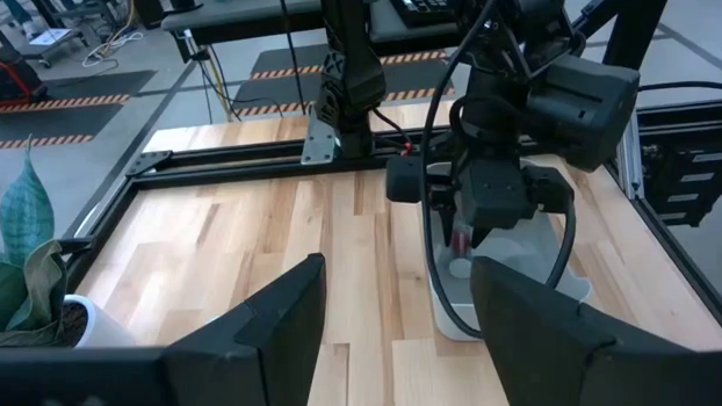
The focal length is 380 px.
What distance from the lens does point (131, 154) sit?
2197 millimetres

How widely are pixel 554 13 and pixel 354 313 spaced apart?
33.3 cm

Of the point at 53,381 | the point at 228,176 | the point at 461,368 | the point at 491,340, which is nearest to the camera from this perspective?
the point at 53,381

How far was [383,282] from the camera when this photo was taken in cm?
43.7

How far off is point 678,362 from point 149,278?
0.54 m

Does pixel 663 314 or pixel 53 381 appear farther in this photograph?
pixel 663 314

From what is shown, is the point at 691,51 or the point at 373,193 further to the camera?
the point at 691,51

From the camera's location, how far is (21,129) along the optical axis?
2602 mm

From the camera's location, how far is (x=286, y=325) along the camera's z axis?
0.07 meters

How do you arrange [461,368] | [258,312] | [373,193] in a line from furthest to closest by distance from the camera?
1. [373,193]
2. [461,368]
3. [258,312]

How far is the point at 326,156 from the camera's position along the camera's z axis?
59.0 centimetres

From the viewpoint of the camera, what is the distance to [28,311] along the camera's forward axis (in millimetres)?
295

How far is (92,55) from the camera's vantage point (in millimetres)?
3468

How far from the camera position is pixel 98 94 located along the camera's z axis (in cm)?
287.5

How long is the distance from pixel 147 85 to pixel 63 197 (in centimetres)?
124.7

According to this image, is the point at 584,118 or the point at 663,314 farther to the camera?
the point at 663,314

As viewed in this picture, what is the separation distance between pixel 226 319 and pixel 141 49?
13.692ft

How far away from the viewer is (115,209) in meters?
0.57

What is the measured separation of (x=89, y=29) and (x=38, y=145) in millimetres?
2148

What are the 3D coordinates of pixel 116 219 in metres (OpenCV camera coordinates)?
(-0.367, 0.025, 0.565)

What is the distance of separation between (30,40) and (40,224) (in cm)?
433.7

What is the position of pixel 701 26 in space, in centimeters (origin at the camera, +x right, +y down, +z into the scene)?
(241.9, -125.7, 261.8)

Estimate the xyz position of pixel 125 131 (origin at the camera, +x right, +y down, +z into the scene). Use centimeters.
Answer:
(-150.4, -45.7, 241.1)
